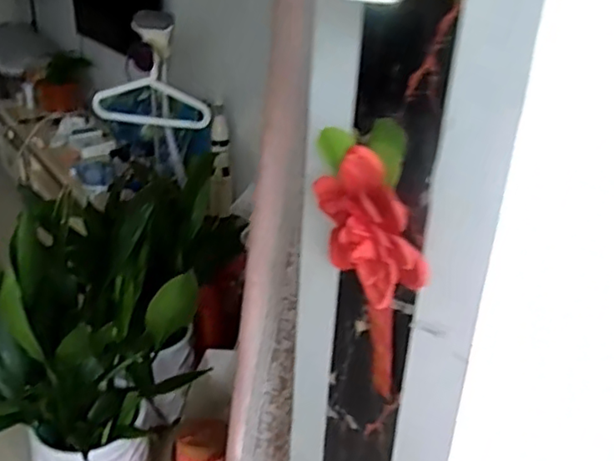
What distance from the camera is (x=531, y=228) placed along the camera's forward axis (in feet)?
2.886

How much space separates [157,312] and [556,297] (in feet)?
2.519

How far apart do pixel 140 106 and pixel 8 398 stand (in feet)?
3.324

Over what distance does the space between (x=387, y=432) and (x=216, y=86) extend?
201.5 cm

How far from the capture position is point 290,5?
743 mm

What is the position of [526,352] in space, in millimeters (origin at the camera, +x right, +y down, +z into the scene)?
(364, 202, 1000)

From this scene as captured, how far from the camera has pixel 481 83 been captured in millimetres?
443

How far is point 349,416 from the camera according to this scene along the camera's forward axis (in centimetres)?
72.6

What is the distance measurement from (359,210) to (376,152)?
0.056 m

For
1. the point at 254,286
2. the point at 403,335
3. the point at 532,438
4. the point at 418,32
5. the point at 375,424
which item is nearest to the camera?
the point at 418,32

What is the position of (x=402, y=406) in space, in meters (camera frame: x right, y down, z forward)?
(0.098, 0.180, 0.624)

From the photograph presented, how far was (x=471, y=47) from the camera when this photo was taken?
0.443 metres

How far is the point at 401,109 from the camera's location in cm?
52.3

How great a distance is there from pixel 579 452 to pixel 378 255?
66.3 centimetres

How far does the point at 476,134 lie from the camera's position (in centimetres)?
45.9

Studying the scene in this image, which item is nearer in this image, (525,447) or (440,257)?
(440,257)

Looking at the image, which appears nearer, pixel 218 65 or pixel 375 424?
pixel 375 424

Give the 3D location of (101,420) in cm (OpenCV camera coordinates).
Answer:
(-52.9, 48.8, 157.8)

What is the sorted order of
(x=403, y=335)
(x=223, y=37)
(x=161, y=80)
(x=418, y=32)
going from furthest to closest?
(x=223, y=37), (x=161, y=80), (x=403, y=335), (x=418, y=32)

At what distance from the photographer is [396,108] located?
53.2 cm

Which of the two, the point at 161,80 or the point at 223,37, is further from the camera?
the point at 223,37

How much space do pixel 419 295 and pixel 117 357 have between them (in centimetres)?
119.4

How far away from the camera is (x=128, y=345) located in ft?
5.206
